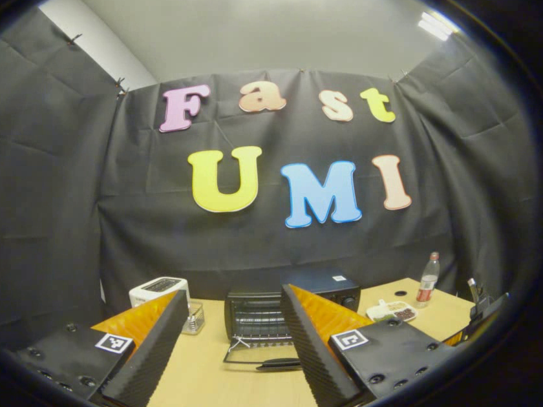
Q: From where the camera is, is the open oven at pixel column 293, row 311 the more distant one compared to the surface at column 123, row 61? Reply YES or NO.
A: NO
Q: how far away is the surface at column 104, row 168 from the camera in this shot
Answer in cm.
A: Estimated at 83.6 centimetres.
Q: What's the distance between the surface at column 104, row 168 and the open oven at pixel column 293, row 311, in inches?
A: Close to 47.1 inches.
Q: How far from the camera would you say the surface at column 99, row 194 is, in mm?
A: Maybe 802 millimetres.
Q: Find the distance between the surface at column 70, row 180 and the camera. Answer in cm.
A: Around 59.6 centimetres.
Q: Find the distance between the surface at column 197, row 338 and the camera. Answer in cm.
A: Maybe 50.1 centimetres.
